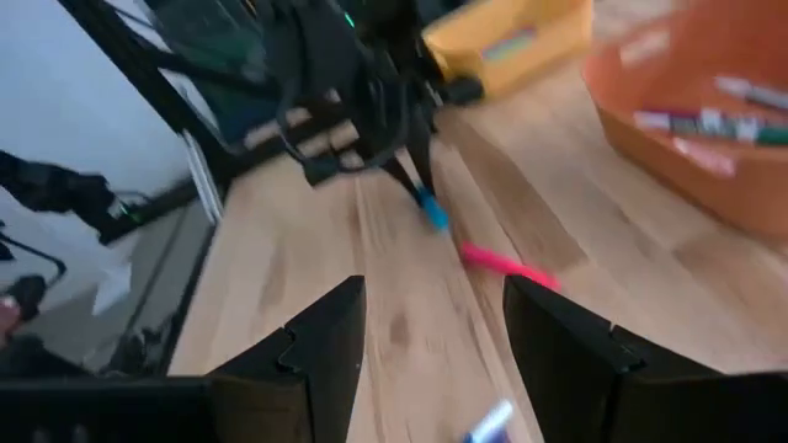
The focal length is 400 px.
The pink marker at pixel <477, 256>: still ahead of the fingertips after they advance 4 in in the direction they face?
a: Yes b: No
a
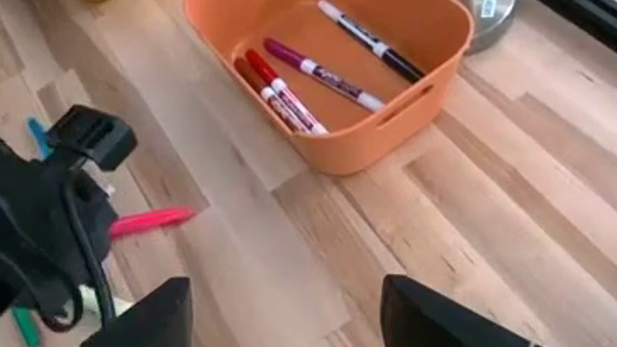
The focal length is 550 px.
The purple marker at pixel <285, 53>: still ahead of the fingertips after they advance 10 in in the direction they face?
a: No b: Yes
b
